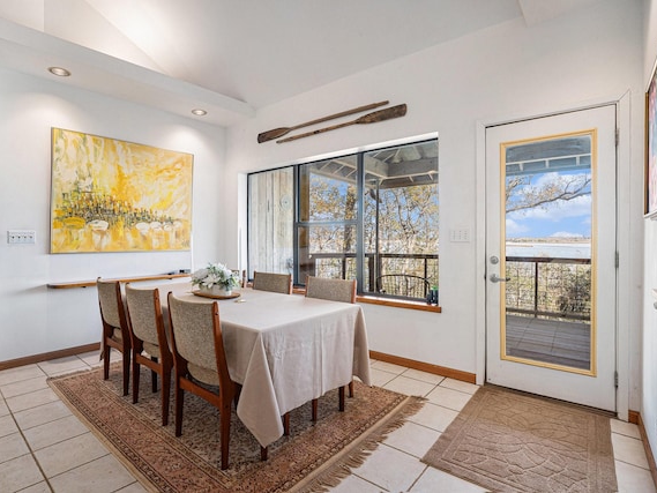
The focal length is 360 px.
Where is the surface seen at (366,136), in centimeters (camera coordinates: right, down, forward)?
(37, -109, 359)

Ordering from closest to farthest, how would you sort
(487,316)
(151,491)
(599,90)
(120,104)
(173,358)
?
(151,491) < (173,358) < (599,90) < (487,316) < (120,104)

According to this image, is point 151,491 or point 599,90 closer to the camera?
point 151,491

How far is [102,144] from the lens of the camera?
3.75m

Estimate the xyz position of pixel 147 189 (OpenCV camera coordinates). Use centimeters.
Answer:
(-214, -67, 414)

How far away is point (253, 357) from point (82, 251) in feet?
9.64

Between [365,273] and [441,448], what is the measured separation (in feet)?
6.51

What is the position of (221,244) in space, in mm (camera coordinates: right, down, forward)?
(-1520, -32, 5003)

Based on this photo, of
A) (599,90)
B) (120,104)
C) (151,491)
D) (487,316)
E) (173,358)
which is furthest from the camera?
(120,104)

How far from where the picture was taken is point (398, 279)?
12.0 ft

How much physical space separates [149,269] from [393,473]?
3537 mm

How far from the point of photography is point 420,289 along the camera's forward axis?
3523 mm

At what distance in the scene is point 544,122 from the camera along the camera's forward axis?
2.70m

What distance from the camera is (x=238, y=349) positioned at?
1.86 metres

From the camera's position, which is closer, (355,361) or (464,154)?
(355,361)

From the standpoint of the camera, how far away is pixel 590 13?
2.50 m

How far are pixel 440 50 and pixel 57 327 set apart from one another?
175 inches

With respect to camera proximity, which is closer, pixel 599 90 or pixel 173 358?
pixel 173 358

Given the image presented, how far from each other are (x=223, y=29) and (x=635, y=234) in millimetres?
3880

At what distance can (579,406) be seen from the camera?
2.57m

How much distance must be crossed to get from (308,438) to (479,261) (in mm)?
1858

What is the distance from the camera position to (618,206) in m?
2.44

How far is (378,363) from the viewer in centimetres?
347
